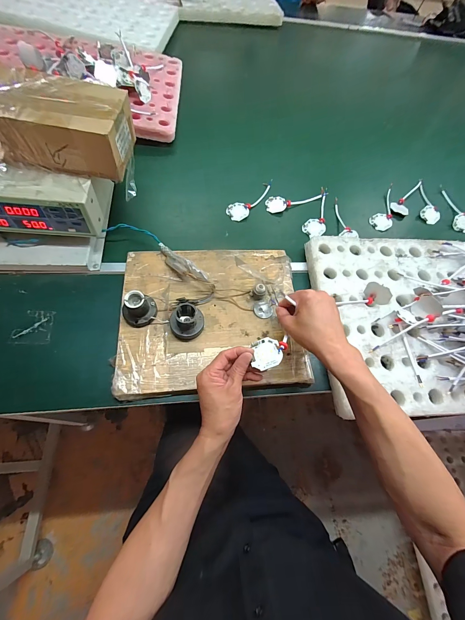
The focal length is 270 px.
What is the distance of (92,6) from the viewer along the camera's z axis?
0.875m

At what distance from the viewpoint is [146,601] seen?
30.7 cm

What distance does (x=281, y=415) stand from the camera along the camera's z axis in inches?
45.40

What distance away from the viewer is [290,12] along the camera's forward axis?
4.035 ft

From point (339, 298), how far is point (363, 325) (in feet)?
0.219

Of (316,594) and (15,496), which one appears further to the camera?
(15,496)

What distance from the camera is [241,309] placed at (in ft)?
1.650

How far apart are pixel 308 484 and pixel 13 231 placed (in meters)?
1.231

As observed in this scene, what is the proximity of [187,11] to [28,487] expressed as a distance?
185.5 centimetres

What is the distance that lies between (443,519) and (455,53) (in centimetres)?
189.7

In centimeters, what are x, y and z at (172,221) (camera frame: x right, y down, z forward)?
(-13.5, -20.1, 60.7)

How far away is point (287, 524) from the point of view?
0.440m

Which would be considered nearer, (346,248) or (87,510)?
(346,248)

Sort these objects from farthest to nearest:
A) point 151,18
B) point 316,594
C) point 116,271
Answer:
point 151,18, point 116,271, point 316,594

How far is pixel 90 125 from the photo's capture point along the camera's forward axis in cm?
39.7

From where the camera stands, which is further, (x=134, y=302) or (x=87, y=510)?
(x=87, y=510)

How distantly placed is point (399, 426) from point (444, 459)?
985 mm

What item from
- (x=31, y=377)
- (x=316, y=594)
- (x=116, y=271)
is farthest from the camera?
(x=116, y=271)

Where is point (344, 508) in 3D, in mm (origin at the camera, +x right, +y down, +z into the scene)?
(429, 764, 1029)

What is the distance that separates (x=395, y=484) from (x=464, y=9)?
6.411 feet

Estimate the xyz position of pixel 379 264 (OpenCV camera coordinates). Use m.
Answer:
(0.310, -0.095, 0.565)

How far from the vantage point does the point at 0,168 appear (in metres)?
0.427

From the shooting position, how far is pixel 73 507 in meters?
0.945
